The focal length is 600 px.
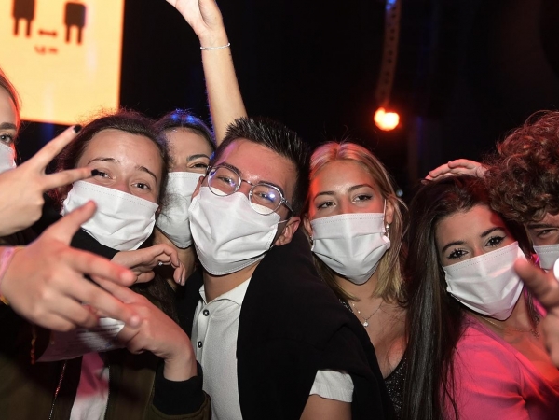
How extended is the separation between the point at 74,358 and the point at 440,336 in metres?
1.48

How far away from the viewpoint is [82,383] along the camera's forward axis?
6.80 feet

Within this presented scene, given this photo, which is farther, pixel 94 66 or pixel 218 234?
pixel 94 66

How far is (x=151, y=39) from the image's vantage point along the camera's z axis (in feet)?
15.6

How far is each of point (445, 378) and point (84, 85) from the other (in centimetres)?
338

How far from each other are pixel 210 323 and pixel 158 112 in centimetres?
270

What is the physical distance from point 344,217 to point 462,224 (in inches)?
20.6

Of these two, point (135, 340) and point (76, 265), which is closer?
point (76, 265)

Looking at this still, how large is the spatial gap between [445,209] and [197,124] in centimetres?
130

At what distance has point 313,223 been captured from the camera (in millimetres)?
2799

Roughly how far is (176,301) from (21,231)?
2.76 feet

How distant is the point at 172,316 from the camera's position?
2.39m

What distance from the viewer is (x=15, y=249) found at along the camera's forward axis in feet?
4.27

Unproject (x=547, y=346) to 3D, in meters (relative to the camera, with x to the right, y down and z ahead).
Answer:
(0.64, 0.33, 1.41)

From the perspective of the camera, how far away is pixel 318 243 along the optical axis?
2785 mm

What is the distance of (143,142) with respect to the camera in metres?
2.46

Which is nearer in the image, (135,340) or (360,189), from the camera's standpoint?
(135,340)

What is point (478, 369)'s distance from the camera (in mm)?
2463

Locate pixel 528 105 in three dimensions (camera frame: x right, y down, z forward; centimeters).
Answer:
(211, -89, 499)

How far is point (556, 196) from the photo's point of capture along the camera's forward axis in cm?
216

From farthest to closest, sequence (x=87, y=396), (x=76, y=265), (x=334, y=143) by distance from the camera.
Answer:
(x=334, y=143), (x=87, y=396), (x=76, y=265)

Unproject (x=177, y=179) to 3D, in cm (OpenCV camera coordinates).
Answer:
(-47, -14, 279)

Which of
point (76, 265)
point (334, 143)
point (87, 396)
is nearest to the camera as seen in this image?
point (76, 265)
